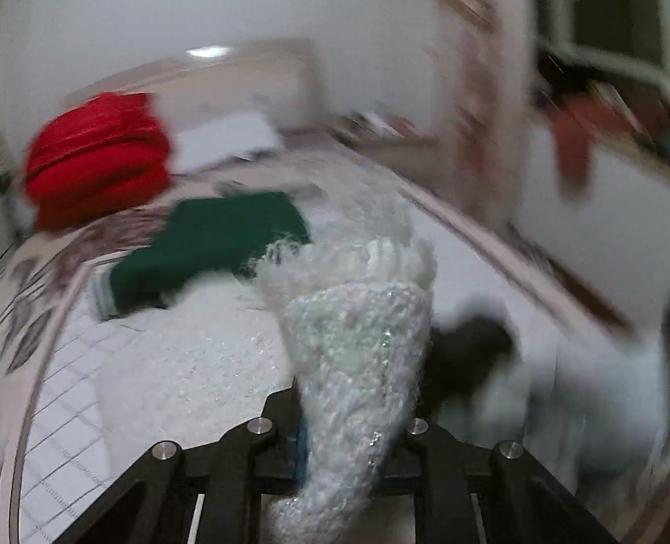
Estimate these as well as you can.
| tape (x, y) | no tape in this image |
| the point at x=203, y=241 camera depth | 471 millimeters |
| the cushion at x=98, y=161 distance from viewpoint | 714 millimeters |
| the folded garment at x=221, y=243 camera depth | 467 millimeters |
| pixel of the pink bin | not in view |
